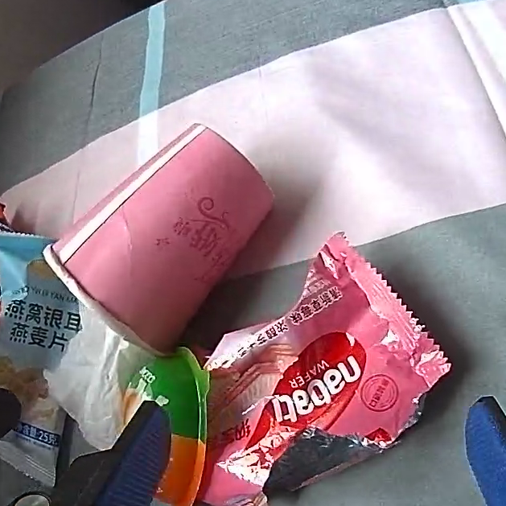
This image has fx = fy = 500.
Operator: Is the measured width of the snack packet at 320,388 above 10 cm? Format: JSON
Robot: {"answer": false}
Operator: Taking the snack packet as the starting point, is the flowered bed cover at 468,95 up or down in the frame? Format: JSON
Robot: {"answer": "up"}
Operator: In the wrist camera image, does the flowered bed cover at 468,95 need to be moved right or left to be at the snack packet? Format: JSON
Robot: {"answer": "left"}
